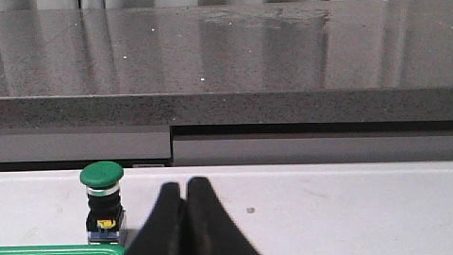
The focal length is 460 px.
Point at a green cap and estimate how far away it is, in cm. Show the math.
Pixel: (102, 174)
Opposite edges: (80, 179), (122, 169)
Span in the image = sqrt((122 - 80)**2 + (179 - 169)**2) = 43 px
Actual span ~ 3.7 cm
Distance from the camera = focal length * actual span / span in the image = 460 * 3.7 / 43 = 39.6 cm
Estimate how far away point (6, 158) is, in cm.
57.8
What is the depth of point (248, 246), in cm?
8.3
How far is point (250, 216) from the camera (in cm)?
47.2
